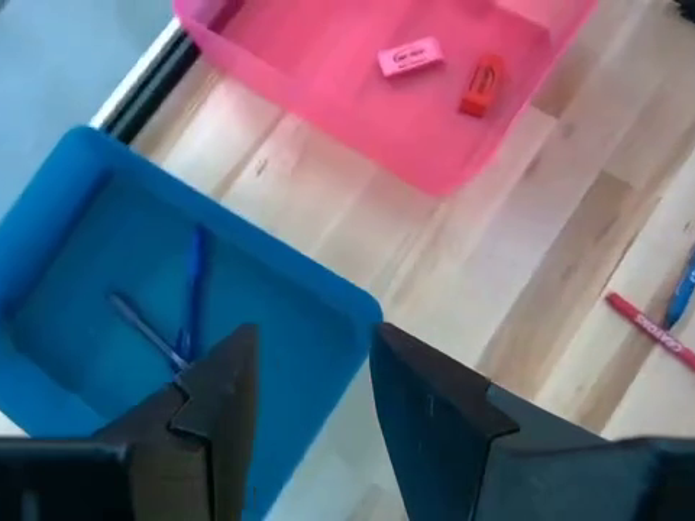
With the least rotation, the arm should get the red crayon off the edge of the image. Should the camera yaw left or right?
Left
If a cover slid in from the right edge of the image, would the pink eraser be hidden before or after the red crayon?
After
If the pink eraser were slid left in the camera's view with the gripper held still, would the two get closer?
Yes
